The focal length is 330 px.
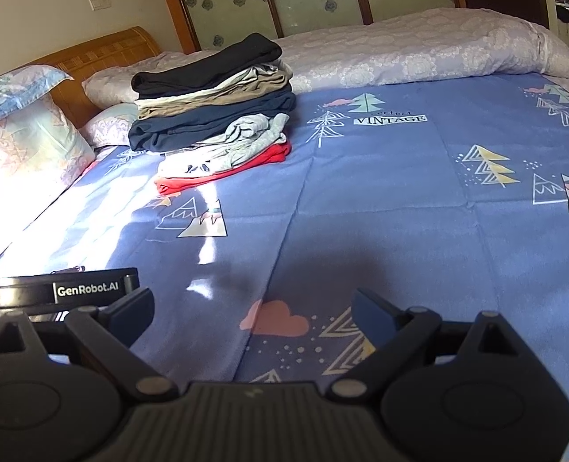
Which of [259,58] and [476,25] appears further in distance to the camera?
[476,25]

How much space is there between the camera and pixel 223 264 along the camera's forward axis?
1.381ft

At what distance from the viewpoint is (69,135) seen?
33.82 inches

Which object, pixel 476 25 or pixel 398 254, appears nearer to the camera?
pixel 398 254

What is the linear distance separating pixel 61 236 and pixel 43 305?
540mm

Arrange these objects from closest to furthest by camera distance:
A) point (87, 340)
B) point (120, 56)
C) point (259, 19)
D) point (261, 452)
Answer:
point (261, 452)
point (87, 340)
point (120, 56)
point (259, 19)

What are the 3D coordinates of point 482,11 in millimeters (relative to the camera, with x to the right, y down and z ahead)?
(873, -909, 978)

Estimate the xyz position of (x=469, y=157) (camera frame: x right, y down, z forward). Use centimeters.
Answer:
(31.0, -11.7, 47.7)

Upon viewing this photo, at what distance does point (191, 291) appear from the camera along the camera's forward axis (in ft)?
1.29

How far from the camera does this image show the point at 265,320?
33.4 cm

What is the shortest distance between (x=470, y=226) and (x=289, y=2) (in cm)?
215.3

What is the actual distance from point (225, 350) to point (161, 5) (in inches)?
100.22

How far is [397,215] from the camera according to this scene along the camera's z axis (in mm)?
416

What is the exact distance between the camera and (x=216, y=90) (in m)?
0.47

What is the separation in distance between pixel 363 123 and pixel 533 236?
1.460 ft

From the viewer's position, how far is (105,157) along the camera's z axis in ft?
3.19

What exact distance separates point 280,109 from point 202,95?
0.13 m

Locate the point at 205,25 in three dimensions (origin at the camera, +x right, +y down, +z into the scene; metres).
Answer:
(-0.557, -1.513, 2.044)

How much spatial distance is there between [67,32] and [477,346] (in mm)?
1924

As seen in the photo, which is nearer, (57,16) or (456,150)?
(456,150)

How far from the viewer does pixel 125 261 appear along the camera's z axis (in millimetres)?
474

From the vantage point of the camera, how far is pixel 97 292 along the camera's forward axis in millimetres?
200

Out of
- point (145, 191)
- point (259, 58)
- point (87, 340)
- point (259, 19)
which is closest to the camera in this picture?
point (87, 340)
